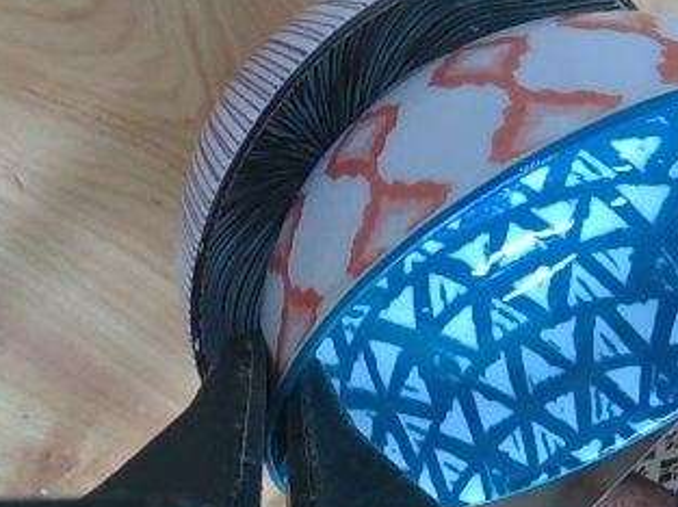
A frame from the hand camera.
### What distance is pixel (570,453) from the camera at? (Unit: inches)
Looks like 7.2 inches.

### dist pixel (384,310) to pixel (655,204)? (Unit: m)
I get 0.059 metres.

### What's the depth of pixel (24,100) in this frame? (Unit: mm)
Roughly 167 millimetres.

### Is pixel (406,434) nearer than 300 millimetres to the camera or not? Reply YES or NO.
YES

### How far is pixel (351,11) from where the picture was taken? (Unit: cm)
Roughly 13.7 centimetres from the viewpoint.

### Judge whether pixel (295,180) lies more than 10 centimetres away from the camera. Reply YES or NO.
YES

